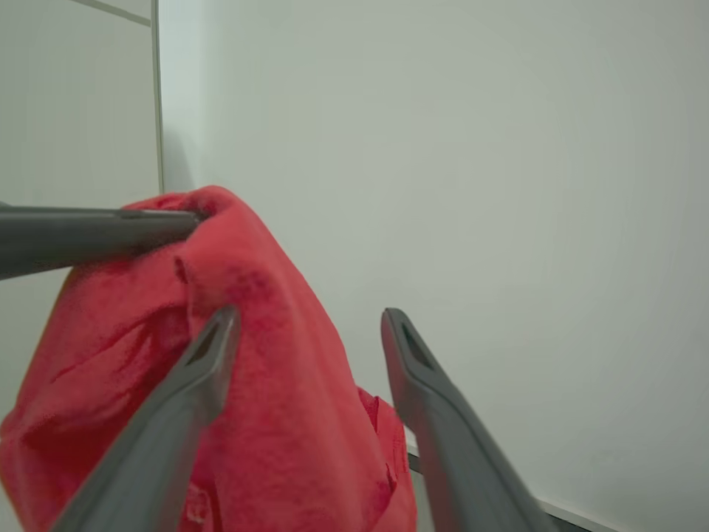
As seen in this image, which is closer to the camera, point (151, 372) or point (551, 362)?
point (151, 372)

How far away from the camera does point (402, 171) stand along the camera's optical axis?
702mm

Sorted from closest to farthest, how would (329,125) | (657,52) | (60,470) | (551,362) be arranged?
(60,470)
(657,52)
(551,362)
(329,125)

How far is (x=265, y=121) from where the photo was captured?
831mm

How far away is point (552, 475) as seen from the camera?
670 mm

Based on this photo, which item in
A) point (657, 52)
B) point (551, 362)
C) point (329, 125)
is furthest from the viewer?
point (329, 125)

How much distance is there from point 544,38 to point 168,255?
0.645 m

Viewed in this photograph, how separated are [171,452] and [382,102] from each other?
722mm

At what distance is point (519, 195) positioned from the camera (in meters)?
0.619

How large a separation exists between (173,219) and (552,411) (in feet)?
2.379

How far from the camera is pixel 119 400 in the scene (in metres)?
0.095

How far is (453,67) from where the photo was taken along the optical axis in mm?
630

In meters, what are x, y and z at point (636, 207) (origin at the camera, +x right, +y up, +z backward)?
(0.395, 0.081, -0.550)

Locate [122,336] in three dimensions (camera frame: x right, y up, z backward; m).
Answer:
(-0.071, -0.021, -0.102)

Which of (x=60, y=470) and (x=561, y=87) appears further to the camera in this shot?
(x=561, y=87)

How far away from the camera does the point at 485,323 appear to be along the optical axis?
2.233 ft

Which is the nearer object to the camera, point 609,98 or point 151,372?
point 151,372

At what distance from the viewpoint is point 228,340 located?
0.091m

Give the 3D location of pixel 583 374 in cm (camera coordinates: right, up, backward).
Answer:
(37.4, -17.9, -61.8)

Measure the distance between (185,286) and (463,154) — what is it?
0.617 meters

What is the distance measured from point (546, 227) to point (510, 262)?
75 millimetres

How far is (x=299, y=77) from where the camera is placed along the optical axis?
2.509ft

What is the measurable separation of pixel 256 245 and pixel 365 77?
26.71 inches
